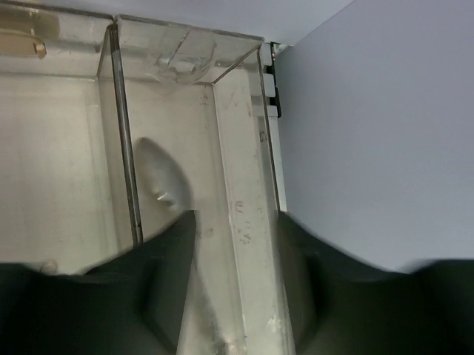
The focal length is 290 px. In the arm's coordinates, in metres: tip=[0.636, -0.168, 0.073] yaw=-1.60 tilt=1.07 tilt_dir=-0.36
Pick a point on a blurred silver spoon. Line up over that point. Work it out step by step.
Blurred silver spoon: at (159, 177)
Spot straight below the gripper: (192, 215)
Gap right in the image ≈ -0.027 m
Gap up in the image ≈ 0.023 m
Image right, in the arm's axes = (cos(yaw), sin(yaw)) = (cos(-1.60), sin(-1.60)) = (-0.029, -1.000)
Image up, in the arm's axes = (-sin(yaw), cos(yaw)) = (1.000, -0.029)
Move = gap right · image right + gap up · image up = -0.027 · (-0.029, -1.000) + 0.023 · (1.000, -0.029) = (0.024, 0.026) m
Target = tip + move = (0.636, -0.168) + (0.024, 0.026) = (0.660, -0.142) m
Length of the move = √(0.024² + 0.026²) = 0.035 m
Already lined up (within 0.02 m)? 0.035 ≥ 0.02, so no
